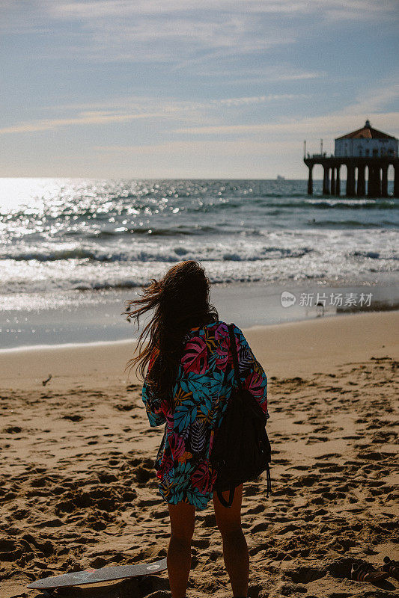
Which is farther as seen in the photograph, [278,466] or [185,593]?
[278,466]

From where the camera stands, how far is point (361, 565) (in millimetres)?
2986

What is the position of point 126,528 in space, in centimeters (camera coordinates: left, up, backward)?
(44, -140, -368)

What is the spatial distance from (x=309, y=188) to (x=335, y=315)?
45.8m

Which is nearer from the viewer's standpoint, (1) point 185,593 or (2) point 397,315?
(1) point 185,593

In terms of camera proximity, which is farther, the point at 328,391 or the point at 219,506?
the point at 328,391

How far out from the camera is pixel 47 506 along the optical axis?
3.92 metres

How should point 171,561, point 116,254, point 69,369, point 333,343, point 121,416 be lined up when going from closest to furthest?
point 171,561
point 121,416
point 69,369
point 333,343
point 116,254

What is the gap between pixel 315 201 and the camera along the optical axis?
4850 centimetres

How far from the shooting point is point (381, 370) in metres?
6.94

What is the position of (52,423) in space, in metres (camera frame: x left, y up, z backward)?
(1.34, -1.13, -5.45)

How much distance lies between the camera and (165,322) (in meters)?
2.40

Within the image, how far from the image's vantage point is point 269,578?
118 inches

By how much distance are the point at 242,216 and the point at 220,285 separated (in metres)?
25.0

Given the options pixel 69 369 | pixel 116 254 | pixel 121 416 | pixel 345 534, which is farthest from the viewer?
pixel 116 254

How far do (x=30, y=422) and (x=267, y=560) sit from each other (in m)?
2.98

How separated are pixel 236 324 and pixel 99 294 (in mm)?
4342

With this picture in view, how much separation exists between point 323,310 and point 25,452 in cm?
728

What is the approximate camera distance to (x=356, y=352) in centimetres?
804

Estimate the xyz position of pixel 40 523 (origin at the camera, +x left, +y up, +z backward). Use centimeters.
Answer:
(97, -138, -370)

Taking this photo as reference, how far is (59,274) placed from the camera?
615 inches

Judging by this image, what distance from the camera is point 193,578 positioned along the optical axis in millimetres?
3061

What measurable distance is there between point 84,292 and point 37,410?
24.8ft
